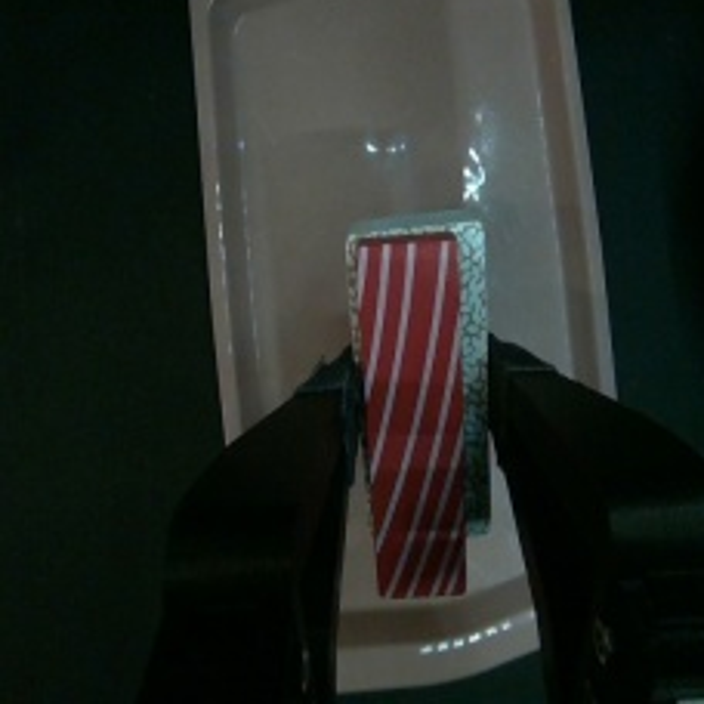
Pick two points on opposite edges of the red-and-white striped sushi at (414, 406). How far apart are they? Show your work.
True size ≈ 2.9 cm
Opposite edges: (364, 409), (485, 404)
Size in the image = √((485 - 364)² + (409 - 404)²) = 121 px
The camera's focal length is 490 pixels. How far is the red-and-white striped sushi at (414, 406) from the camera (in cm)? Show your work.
Distance from the camera = focal length · true size / size in the image = 490 · 2.9 / 121 = 11.7 cm
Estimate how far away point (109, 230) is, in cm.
20.4
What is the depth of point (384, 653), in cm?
20.2
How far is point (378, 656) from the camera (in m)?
0.20
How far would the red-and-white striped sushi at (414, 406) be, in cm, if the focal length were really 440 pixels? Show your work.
Distance from the camera = focal length · true size / size in the image = 440 · 2.9 / 121 = 10.5 cm
